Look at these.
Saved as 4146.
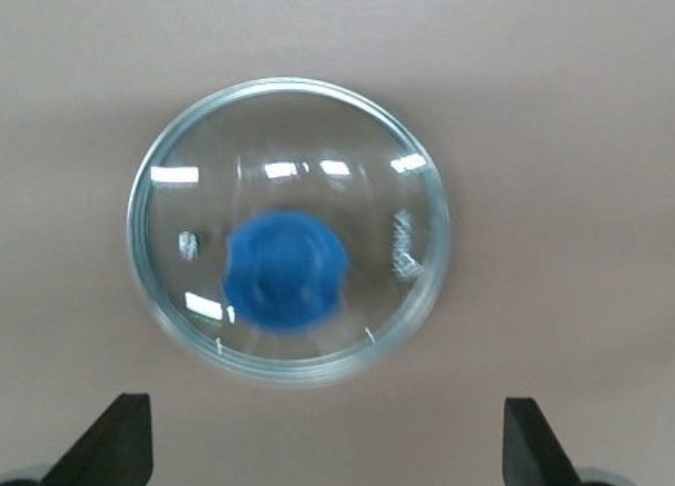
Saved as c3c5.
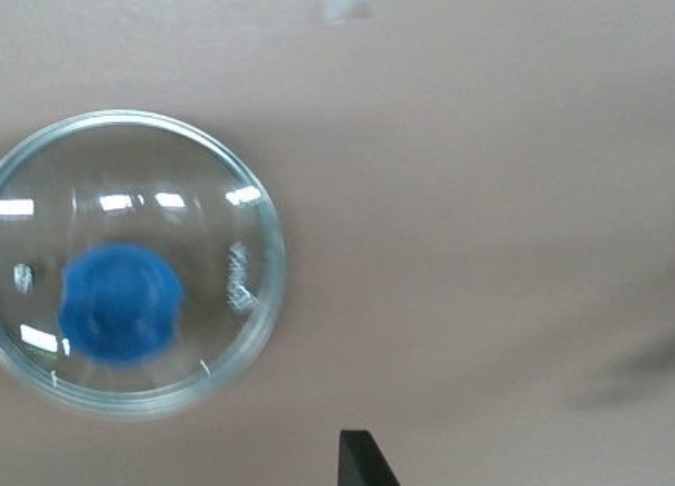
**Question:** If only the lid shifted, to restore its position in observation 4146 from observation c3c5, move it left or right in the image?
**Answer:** Right.

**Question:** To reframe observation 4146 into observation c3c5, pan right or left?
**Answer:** Right.

